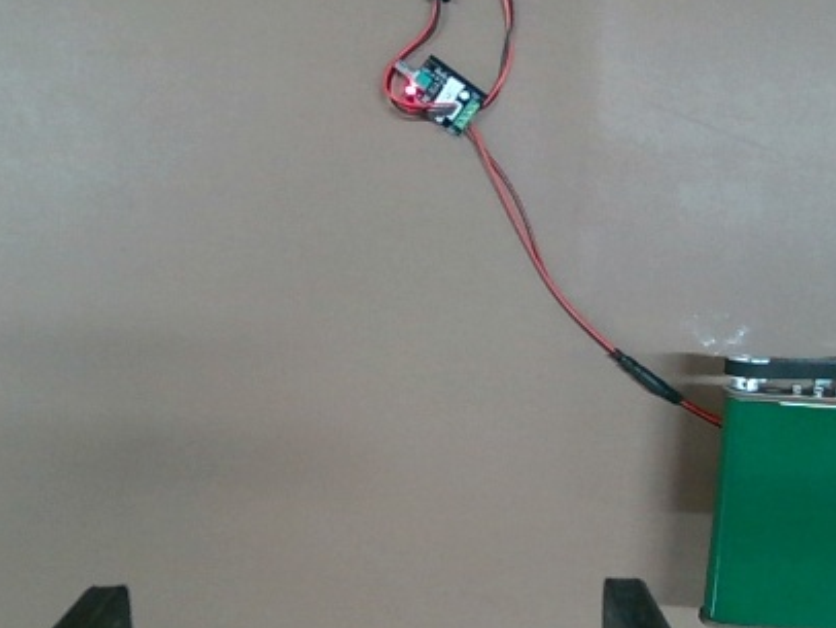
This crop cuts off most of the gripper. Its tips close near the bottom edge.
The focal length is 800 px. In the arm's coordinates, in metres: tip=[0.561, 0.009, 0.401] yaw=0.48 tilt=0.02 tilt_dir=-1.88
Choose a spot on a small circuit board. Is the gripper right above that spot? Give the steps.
Small circuit board: pixel (441, 85)
Going straight down, the gripper lands at: (417, 327)
Offset right in the image ≈ 0.019 m
Offset up in the image ≈ 0.168 m
Image right, in the arm's axes = (cos(yaw), sin(yaw)) = (cos(0.48), sin(0.48)) = (0.887, 0.462)
Image up, in the arm's axes = (-sin(yaw), cos(yaw)) = (-0.462, 0.887)
Move = offset right × image right + offset up × image up = 0.019 × (0.887, 0.462) + 0.168 × (-0.462, 0.887) = (-0.061, 0.158) m
Goal = tip + move = (0.561, 0.009) + (-0.061, 0.158) = (0.500, 0.167) m
Length of the move = √((-0.061)² + 0.158²) = 0.169 m
Lined up (within 0.02 m)? 0.169 ≥ 0.02, so no
